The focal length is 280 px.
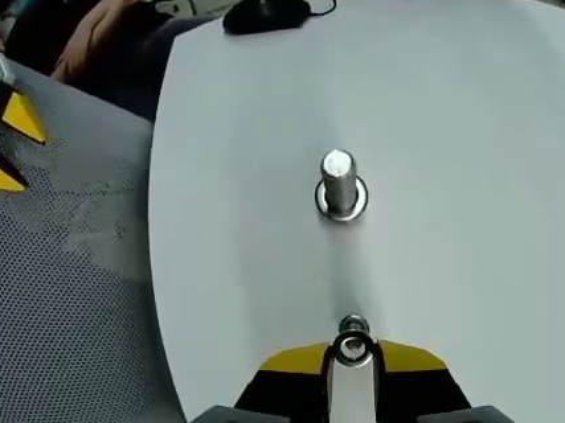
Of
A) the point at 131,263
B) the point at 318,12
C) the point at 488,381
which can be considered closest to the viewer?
the point at 488,381

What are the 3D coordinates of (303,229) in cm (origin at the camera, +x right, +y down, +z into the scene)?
(1.6, 1.3, 20.5)

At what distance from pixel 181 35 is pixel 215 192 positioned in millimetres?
292

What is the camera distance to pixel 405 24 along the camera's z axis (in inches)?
10.10

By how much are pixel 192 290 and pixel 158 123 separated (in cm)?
18.7

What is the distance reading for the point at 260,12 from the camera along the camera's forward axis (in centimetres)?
27.9

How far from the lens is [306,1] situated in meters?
0.283

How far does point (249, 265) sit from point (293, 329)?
0.057 m

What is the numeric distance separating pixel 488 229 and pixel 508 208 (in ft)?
0.095

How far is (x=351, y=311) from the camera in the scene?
0.587 feet

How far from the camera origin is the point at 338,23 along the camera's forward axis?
0.907ft

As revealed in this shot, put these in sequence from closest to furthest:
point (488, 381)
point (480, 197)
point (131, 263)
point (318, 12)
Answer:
point (488, 381)
point (480, 197)
point (131, 263)
point (318, 12)

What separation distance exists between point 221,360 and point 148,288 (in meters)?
0.112

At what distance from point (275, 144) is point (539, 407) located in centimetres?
32.7

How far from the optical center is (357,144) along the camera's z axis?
0.710 ft

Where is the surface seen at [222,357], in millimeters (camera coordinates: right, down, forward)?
(-50, 109, 190)

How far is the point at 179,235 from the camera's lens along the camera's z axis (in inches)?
9.02

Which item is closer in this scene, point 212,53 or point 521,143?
point 521,143

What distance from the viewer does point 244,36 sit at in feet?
0.993

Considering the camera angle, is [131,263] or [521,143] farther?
[131,263]

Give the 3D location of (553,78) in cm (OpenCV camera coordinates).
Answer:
(32.0, -17.8, 19.2)

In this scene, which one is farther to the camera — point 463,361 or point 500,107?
point 500,107

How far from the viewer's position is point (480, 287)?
6.29 inches
